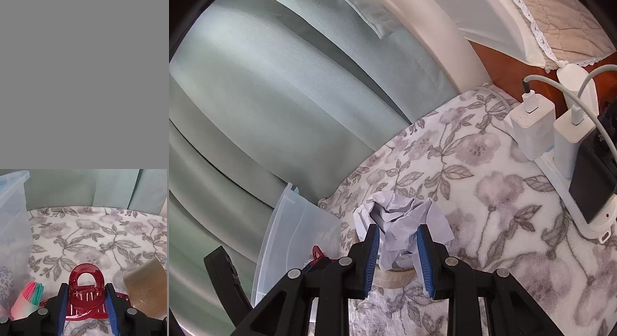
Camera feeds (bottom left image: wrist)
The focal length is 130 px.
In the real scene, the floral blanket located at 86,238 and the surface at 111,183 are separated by 15.9 centimeters, point to point.
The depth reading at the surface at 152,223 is 35.5 centimeters.
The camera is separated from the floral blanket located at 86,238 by 30.2 centimeters.
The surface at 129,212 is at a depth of 37.0 centimeters.
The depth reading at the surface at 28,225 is 24.7 centimeters.
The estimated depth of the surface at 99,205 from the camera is 36.7 centimeters.
